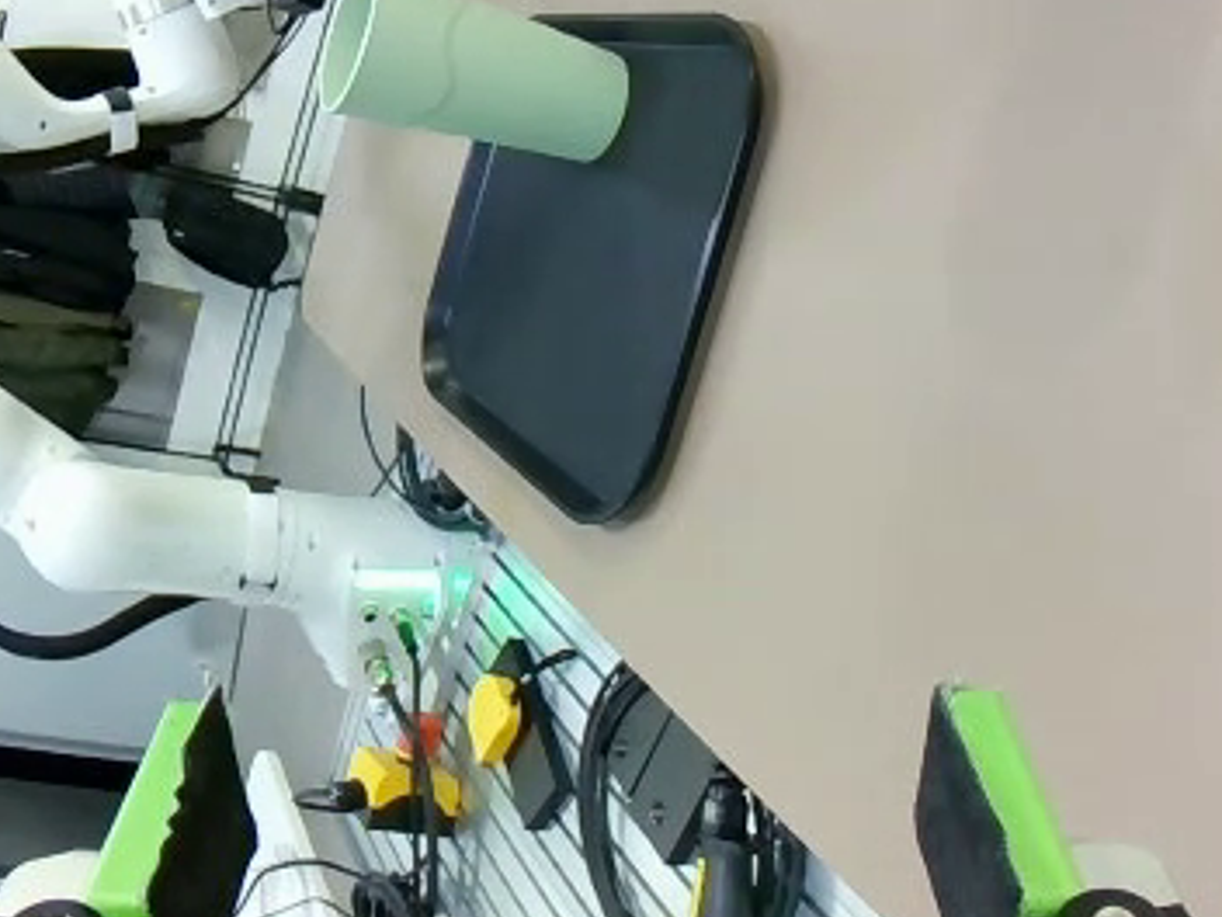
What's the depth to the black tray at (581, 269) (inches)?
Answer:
approx. 28.0 inches
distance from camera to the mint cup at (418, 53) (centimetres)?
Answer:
approx. 62.8 centimetres
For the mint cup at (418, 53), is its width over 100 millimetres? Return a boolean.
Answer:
false
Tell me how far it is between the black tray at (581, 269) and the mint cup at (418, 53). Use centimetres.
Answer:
approx. 15.9 centimetres
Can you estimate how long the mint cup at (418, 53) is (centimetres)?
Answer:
approx. 17.4 centimetres
